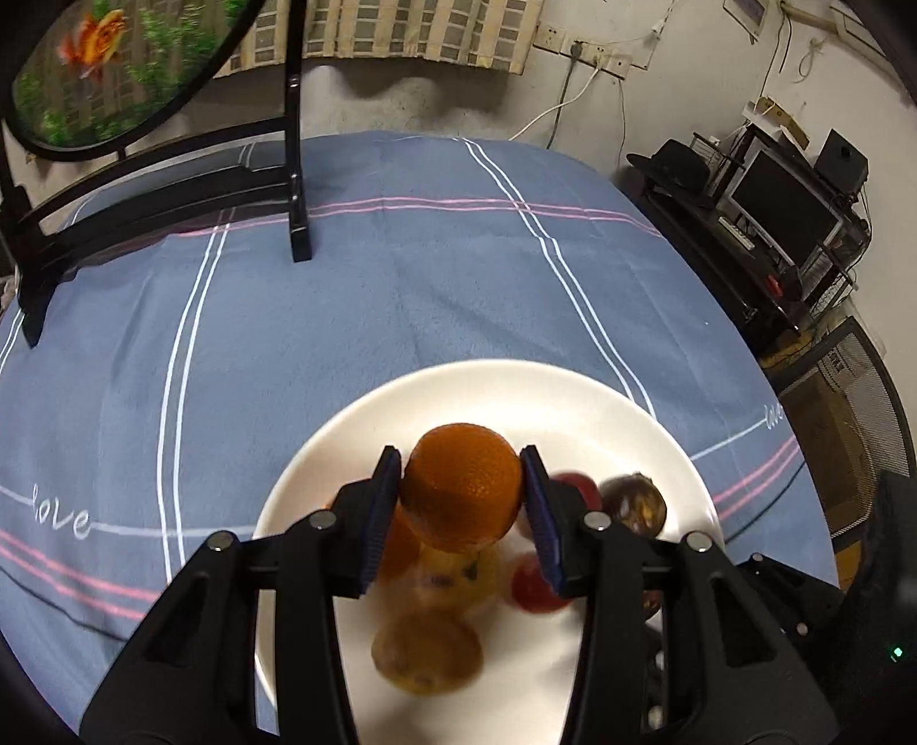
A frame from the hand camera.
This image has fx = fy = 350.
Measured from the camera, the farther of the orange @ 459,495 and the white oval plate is the white oval plate.
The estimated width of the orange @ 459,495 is 1.5 inches.
